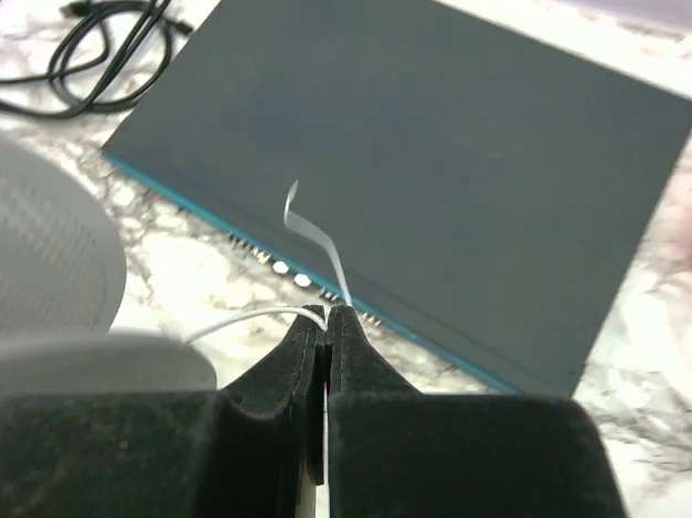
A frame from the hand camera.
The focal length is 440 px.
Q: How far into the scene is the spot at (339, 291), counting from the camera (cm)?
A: 34.3 centimeters
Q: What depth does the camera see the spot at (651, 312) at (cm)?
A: 35.5 centimeters
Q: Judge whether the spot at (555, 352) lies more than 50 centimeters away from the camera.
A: no
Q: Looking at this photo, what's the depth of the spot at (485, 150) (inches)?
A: 14.3 inches
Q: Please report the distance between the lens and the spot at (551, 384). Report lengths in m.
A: 0.308 meters
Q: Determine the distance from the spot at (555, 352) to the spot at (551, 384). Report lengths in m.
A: 0.023 meters
